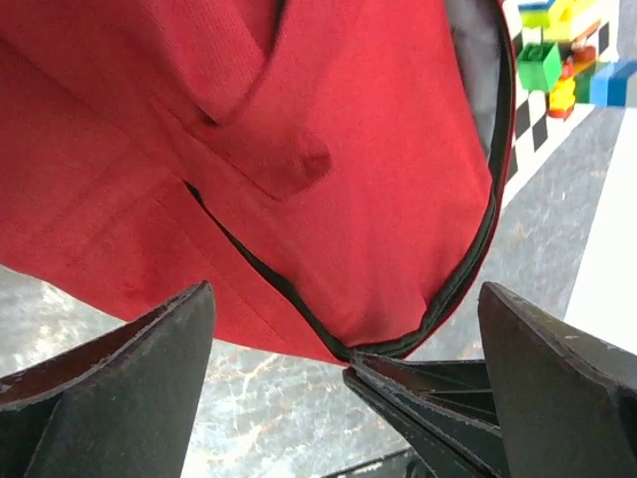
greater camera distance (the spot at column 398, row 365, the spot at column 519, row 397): the spot at column 398, row 365
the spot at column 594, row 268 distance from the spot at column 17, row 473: 865 mm
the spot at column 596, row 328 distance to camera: 767 mm
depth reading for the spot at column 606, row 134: 714 mm
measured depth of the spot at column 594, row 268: 778 mm
